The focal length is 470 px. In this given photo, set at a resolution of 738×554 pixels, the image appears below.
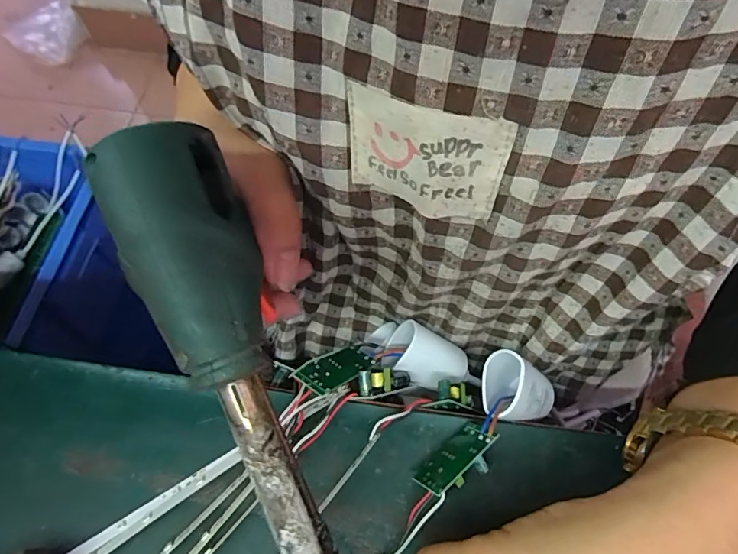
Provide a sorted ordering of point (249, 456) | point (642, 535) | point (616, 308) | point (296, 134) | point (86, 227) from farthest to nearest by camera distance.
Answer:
point (86, 227) > point (616, 308) > point (296, 134) > point (249, 456) > point (642, 535)

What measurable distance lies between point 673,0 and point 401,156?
86mm

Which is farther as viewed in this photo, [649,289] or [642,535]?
[649,289]

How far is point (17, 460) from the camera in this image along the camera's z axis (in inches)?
8.72

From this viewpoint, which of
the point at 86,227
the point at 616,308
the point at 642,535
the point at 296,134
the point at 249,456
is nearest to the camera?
the point at 642,535

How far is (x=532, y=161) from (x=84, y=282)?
69.0 centimetres

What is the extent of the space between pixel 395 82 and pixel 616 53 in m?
0.064

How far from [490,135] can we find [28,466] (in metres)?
0.243

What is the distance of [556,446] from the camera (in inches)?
8.35

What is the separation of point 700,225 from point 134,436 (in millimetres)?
253

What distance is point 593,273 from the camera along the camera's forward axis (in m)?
0.211

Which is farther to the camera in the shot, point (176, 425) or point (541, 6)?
point (176, 425)

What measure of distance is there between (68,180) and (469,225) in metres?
0.722

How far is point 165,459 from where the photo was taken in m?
0.217

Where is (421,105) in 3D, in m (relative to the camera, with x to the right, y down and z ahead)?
(0.017, -0.054, 0.154)

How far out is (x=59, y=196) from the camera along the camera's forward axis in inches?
28.56

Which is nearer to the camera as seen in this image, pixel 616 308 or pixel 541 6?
pixel 541 6

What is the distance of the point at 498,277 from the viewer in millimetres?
207

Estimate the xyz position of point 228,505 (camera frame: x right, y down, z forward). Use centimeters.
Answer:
(-6.0, 9.9, 20.3)

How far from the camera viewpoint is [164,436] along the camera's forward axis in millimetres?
221

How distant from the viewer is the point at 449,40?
0.142 m

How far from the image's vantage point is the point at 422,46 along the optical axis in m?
0.145

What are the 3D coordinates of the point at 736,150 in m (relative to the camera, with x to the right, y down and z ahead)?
(0.118, -0.041, 0.148)
